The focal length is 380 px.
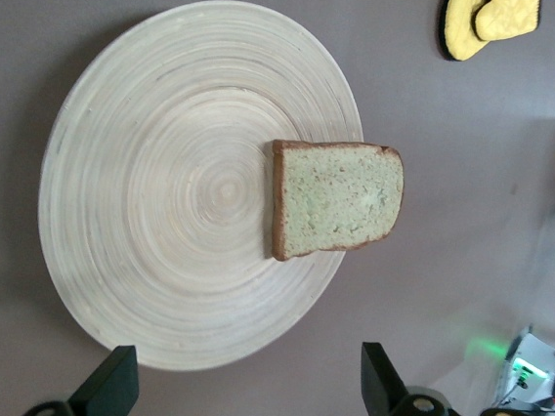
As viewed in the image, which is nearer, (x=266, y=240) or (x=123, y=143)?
(x=123, y=143)

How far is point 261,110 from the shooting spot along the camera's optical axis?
0.34 meters

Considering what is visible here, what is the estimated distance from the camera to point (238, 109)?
0.32 m

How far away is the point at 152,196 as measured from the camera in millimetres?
294

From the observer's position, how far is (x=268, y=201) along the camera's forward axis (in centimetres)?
37.2

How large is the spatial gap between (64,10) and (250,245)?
236mm

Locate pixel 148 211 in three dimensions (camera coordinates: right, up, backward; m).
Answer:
(-0.101, -0.003, -0.294)

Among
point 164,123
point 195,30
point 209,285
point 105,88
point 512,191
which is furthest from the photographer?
point 512,191

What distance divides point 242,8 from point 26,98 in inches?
6.21

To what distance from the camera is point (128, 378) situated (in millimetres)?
143

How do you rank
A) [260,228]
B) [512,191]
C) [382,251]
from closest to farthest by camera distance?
[260,228] → [382,251] → [512,191]

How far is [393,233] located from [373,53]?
0.25m

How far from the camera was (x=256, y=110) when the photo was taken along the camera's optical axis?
0.33m

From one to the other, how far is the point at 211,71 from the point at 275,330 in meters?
0.25

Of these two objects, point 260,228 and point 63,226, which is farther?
point 260,228

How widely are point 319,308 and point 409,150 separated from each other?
24.6cm

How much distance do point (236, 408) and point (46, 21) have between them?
1.346ft

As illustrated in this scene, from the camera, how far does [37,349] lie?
279 mm

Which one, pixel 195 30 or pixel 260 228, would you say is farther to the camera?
pixel 260 228

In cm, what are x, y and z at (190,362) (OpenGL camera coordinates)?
(-7.6, -13.5, -32.8)

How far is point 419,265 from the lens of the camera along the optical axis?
2.022ft

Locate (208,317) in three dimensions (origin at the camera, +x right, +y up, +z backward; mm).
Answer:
(-63, -100, -344)

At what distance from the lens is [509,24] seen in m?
0.55
